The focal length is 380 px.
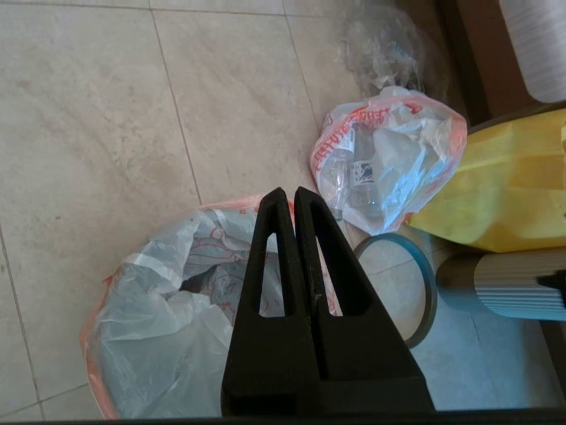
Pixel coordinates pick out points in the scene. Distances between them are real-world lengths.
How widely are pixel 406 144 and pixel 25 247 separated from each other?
63.2cm

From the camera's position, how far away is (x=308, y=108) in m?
0.835

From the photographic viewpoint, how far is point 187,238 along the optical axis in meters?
0.363

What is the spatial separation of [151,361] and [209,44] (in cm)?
63.1

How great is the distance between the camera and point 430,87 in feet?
2.932

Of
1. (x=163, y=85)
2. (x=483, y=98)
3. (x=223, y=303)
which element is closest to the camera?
(x=223, y=303)

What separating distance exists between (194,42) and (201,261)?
507mm

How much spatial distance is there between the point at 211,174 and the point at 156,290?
1.213 feet

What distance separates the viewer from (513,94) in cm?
101.4

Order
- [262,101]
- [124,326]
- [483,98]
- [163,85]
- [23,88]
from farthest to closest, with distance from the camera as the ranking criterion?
[483,98], [262,101], [163,85], [23,88], [124,326]

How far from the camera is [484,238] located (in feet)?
2.602

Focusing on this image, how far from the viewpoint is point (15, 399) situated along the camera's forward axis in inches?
19.40

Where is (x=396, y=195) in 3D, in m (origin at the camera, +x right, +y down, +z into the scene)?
(0.205, -0.031, 0.713)

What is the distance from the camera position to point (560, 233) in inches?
26.59

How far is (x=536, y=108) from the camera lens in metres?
0.670

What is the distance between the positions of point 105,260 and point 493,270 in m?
0.740

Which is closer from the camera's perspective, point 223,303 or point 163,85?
point 223,303

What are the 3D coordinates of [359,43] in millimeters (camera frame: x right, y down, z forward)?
(168, -375, 865)

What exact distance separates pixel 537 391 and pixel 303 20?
112.7 centimetres

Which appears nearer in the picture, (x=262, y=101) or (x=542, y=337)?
(x=262, y=101)

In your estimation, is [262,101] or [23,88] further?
[262,101]

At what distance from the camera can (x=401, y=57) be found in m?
0.847

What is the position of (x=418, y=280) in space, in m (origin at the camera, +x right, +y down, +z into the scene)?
(0.309, 0.155, 0.899)
